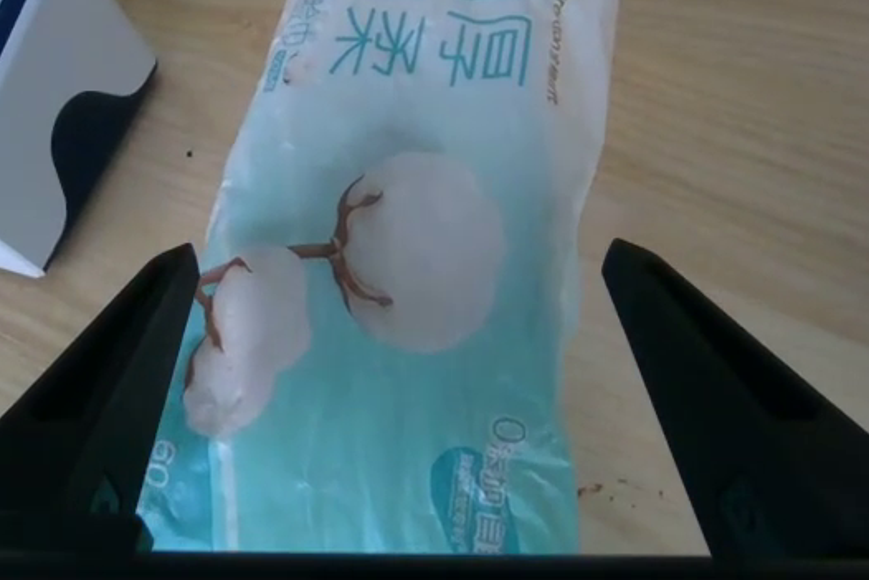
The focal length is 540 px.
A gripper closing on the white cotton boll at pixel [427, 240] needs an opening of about four centimetres.
